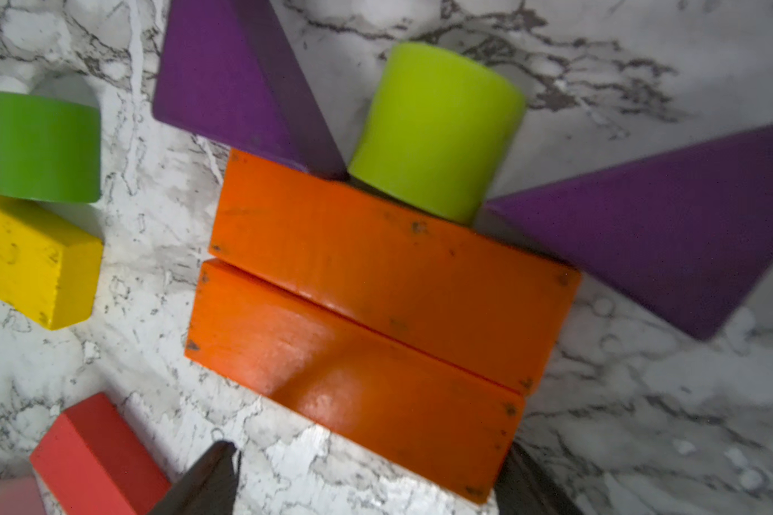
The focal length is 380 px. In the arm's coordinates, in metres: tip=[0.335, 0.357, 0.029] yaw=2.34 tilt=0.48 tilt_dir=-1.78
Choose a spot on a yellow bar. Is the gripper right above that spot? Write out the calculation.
Yellow bar: pixel (12, 246)
Where the gripper would land: (370, 468)
Error right in the image ≈ -0.123 m
Error up in the image ≈ 0.051 m
Image right, in the arm's axes = (cos(yaw), sin(yaw)) = (cos(2.34), sin(2.34)) = (-0.696, 0.718)
Image up, in the arm's axes = (-sin(yaw), cos(yaw)) = (-0.718, -0.696)
Move = error right × image right + error up × image up = -0.123 × (-0.696, 0.718) + 0.051 × (-0.718, -0.696) = (0.049, -0.124) m
New position = tip + move = (0.335, 0.357) + (0.049, -0.124) = (0.384, 0.233) m
Distance to move = √(0.049² + (-0.124)²) = 0.133 m
Lined up (within 0.02 m)? 0.133 ≥ 0.02, so no
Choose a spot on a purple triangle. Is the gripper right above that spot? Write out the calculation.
Purple triangle: pixel (679, 223)
Where the gripper would land: (370, 468)
Error right in the image ≈ 0.055 m
Error up in the image ≈ 0.058 m
Image right, in the arm's axes = (cos(yaw), sin(yaw)) = (cos(2.34), sin(2.34)) = (-0.696, 0.718)
Image up, in the arm's axes = (-sin(yaw), cos(yaw)) = (-0.718, -0.696)
Move = error right × image right + error up × image up = 0.055 × (-0.696, 0.718) + 0.058 × (-0.718, -0.696) = (-0.080, -0.001) m
New position = tip + move = (0.335, 0.357) + (-0.080, -0.001) = (0.255, 0.356) m
Distance to move = √((-0.080)² + (-0.001)²) = 0.080 m
Lined up (within 0.02 m)? 0.080 ≥ 0.02, so no
